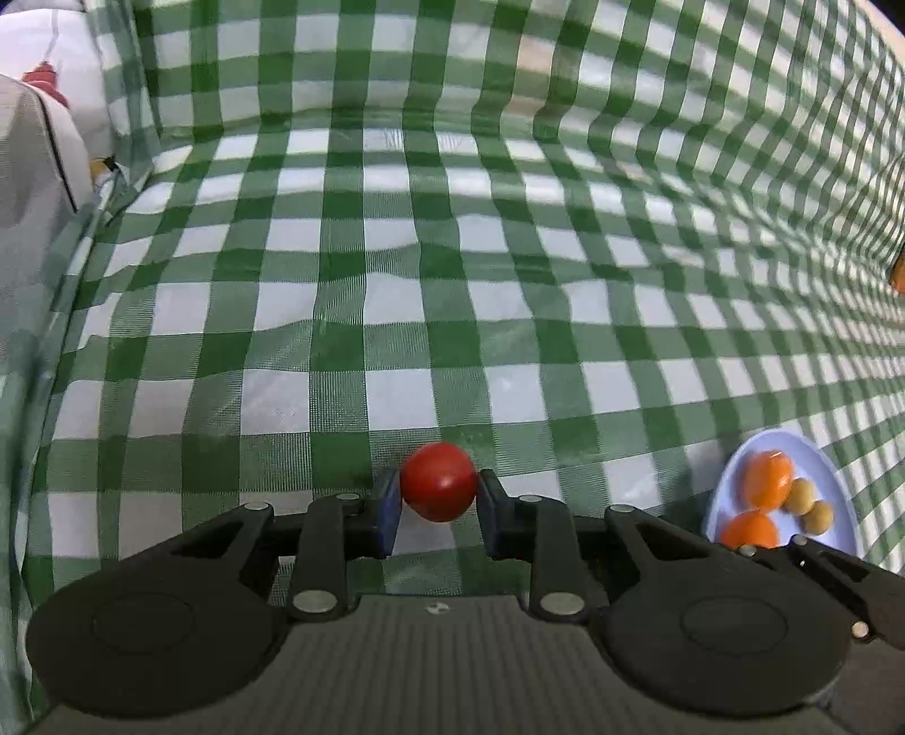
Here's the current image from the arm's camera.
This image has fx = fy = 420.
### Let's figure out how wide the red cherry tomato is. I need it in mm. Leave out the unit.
28

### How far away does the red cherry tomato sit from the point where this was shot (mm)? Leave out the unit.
144

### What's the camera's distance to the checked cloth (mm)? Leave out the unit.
295

